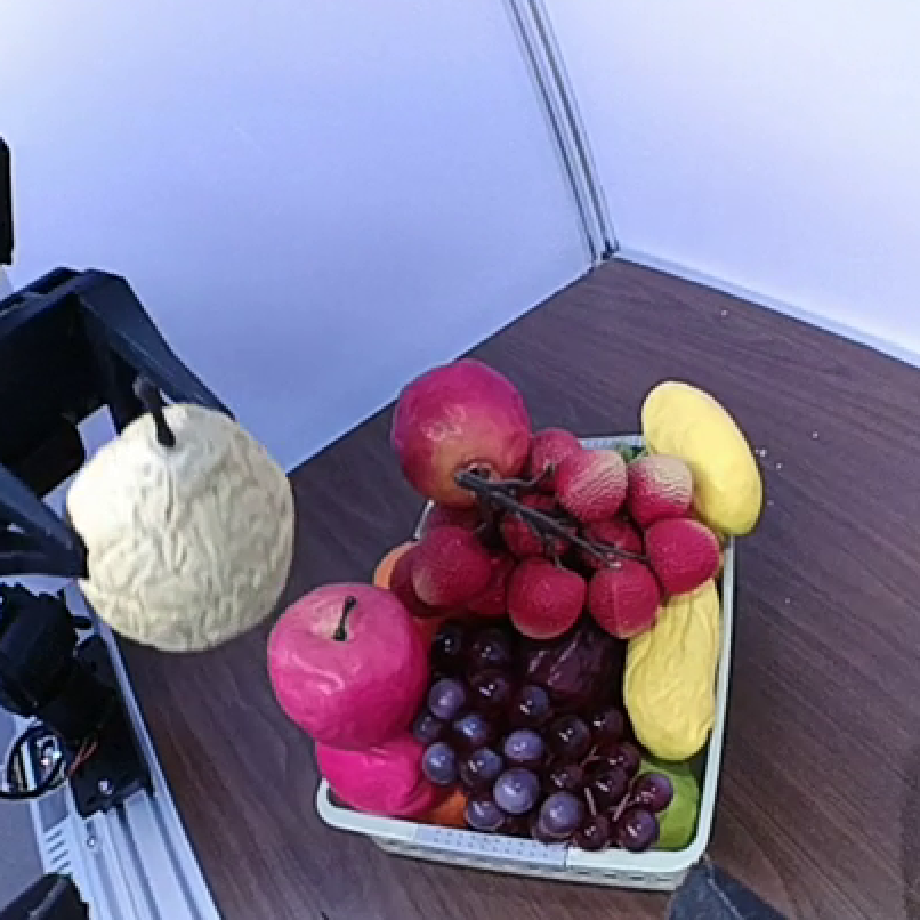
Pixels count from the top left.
Looking at a transparency of this image from its reverse side, is the held fruit at pixel (x=183, y=526) to the left or right?
Answer: right
If the held fruit at pixel (x=183, y=526) were pushed a little toward the left edge of the frame, would it get farther from the centre?
Answer: yes
